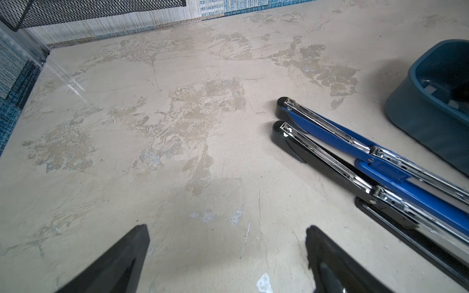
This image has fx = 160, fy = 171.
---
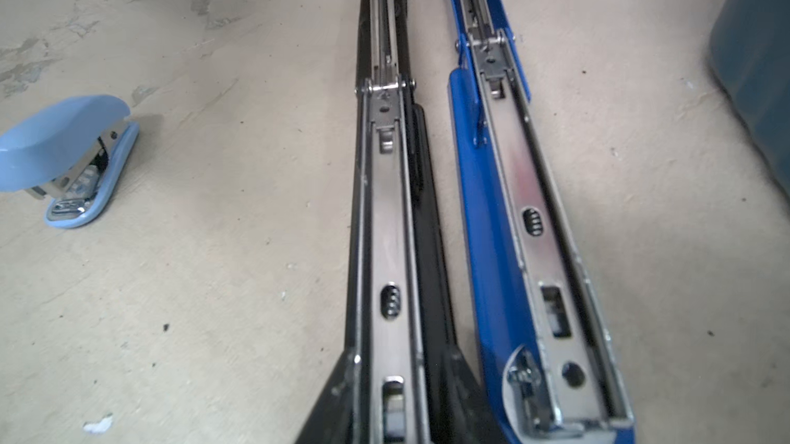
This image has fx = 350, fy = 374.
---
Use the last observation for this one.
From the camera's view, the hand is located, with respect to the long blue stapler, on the right.
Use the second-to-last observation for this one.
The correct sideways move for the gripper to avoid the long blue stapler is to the left.
